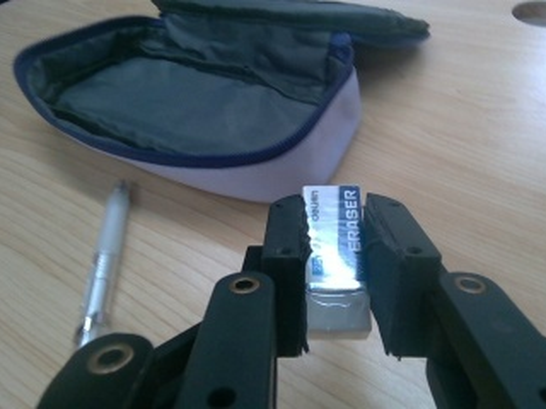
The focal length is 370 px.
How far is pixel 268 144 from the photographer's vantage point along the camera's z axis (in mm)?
217

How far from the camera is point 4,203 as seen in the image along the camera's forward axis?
0.762 ft

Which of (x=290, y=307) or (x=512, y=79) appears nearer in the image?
(x=290, y=307)

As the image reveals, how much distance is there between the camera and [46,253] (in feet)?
0.662

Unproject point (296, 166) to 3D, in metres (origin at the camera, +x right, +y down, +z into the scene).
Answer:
(0.011, -0.018, 0.174)

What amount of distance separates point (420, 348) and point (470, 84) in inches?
8.82

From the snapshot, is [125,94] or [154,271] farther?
[125,94]

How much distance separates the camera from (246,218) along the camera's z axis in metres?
0.195

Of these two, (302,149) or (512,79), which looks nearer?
(302,149)

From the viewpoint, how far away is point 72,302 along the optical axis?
0.180 m

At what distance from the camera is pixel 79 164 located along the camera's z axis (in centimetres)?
24.5

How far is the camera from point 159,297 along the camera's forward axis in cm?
17.4

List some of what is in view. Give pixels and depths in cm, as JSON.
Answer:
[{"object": "white eraser", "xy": [336, 225], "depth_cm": 9.7}, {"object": "pencil case", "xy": [197, 103], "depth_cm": 25.6}]

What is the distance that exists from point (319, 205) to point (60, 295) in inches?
5.75

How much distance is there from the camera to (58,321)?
17.5cm

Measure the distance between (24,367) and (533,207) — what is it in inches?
9.50

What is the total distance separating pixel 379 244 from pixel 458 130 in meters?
0.167

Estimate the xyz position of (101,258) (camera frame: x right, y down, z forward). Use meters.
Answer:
(-0.081, 0.025, 0.182)
